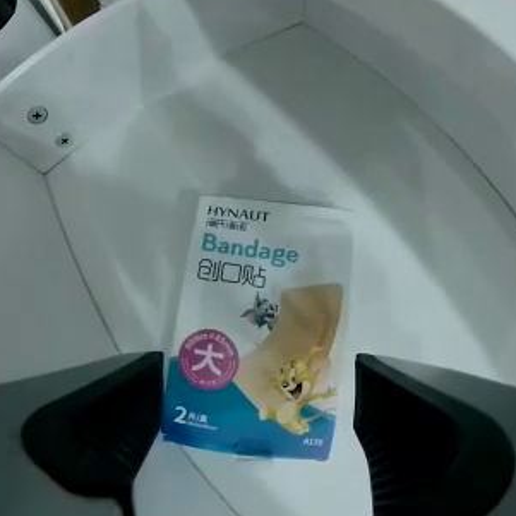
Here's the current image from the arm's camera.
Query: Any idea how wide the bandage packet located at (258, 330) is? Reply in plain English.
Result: Edge to edge, the bandage packet located at (258, 330) spans 9.0 centimetres.
